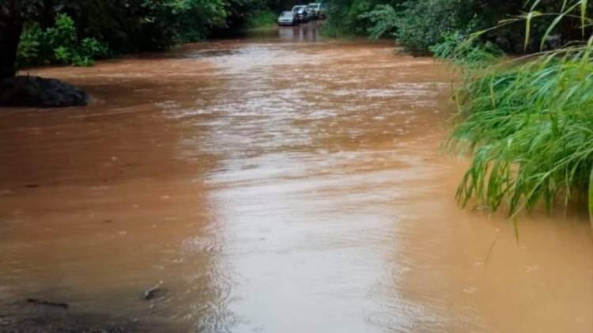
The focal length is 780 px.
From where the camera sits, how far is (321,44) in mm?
31484

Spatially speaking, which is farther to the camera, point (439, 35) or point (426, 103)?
point (439, 35)

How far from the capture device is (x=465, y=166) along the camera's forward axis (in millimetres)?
7398

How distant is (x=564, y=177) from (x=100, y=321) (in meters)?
3.27

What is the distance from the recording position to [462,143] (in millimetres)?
7746

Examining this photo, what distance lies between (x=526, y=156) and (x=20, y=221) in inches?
149

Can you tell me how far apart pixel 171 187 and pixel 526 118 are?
3.08 metres

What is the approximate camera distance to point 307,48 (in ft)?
94.6

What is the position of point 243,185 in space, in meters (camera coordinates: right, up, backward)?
(-0.47, -0.17, -6.97)

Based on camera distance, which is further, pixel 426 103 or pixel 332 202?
pixel 426 103

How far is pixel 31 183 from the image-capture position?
729cm

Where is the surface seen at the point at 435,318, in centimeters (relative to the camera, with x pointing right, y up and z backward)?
(70, -77, -393)

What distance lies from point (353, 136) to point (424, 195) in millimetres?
3137

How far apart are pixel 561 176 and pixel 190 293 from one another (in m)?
2.74

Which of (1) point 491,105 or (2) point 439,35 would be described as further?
(2) point 439,35

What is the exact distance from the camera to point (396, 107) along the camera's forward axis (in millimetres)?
11977

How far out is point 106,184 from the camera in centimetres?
713

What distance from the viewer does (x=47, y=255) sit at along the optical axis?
509cm

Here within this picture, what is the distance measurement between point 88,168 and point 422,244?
4.12 m

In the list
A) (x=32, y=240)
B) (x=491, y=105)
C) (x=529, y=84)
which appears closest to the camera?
(x=32, y=240)

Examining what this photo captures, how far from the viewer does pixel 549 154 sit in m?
5.30

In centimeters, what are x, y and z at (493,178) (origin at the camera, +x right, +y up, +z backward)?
(141, -8, -558)

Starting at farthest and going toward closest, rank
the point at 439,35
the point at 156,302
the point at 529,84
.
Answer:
the point at 439,35 → the point at 529,84 → the point at 156,302
